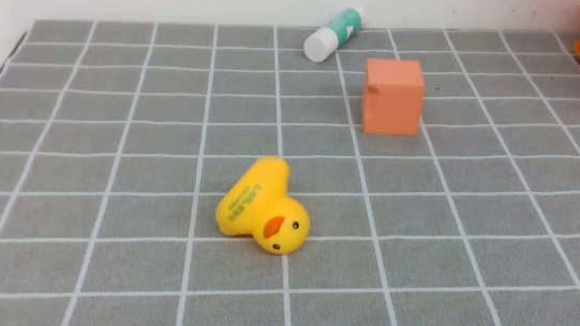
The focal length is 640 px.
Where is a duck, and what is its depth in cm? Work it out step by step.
Pixel: (258, 208)
Opposite edges: (238, 182), (303, 241)
Span in pixels = sqrt((303 - 238)**2 + (241 - 182)**2) = 88 px
Actual span ~ 4.4 cm
Depth = focal length * actual span / span in pixels = 640 * 4.4 / 88 = 32.0 cm
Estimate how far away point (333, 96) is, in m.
0.470
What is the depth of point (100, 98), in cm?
45.2
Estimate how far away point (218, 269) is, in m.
0.323
